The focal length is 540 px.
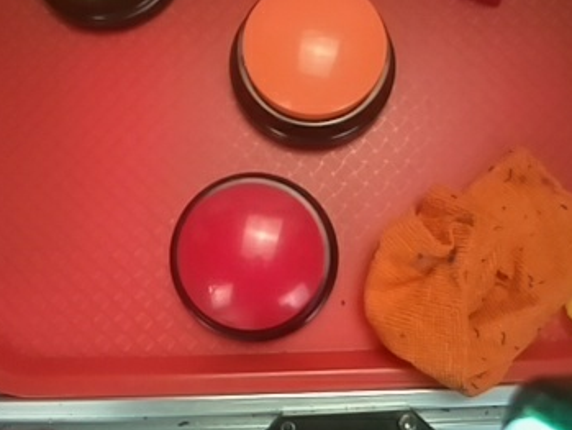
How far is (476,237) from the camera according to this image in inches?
9.46

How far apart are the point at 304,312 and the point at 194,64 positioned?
14.7cm

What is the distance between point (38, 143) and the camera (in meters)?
0.29

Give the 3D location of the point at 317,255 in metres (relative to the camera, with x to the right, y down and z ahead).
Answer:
(0.015, 0.020, 0.269)

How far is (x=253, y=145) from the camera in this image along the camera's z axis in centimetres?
29.6

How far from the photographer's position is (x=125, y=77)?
0.30m

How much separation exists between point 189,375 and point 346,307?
3.46 inches

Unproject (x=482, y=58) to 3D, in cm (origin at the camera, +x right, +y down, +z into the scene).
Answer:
(10.7, -8.6, 29.9)

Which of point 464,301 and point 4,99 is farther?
point 4,99

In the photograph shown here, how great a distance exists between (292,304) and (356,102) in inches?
4.02

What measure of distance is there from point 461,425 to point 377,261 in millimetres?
101

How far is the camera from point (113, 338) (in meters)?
0.28

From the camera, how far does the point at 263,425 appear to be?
0.898 feet

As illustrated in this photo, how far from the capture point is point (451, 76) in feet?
0.98

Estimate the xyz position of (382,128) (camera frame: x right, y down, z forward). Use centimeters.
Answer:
(5.2, -4.6, 29.5)

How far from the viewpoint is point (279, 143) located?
0.29 meters

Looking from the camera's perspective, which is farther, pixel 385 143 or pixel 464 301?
pixel 385 143

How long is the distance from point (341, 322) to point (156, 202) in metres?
0.12

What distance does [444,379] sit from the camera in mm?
247

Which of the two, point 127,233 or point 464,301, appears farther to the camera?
point 127,233

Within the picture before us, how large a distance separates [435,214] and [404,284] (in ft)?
0.13
